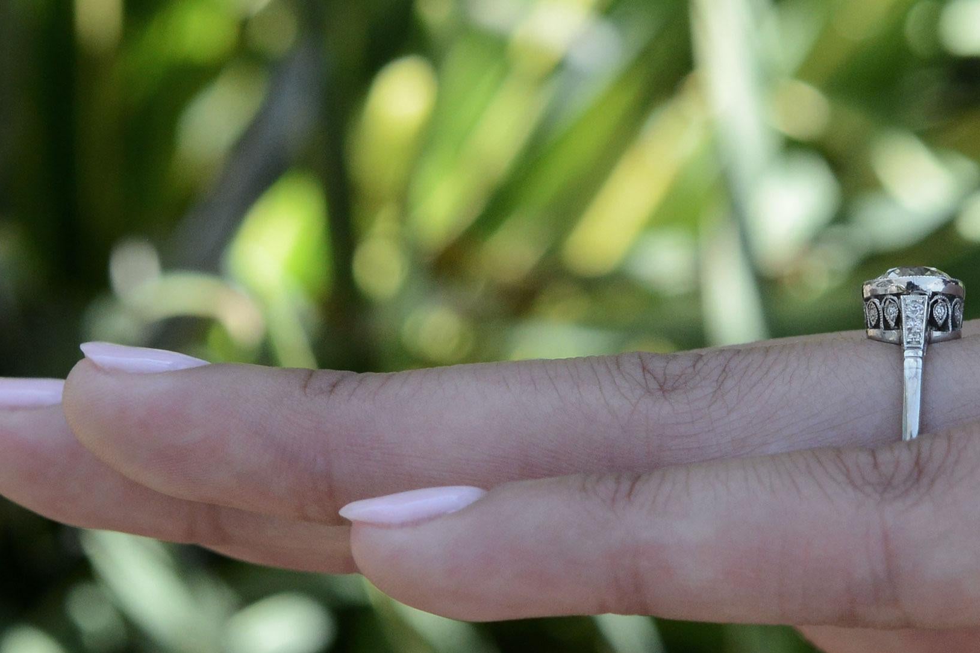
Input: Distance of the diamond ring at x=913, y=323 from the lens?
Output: Estimated at 14.8 cm.
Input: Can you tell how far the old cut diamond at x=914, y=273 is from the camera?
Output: About 14.9 cm from the camera.
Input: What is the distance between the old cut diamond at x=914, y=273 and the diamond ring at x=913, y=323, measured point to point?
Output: roughly 0.5 cm
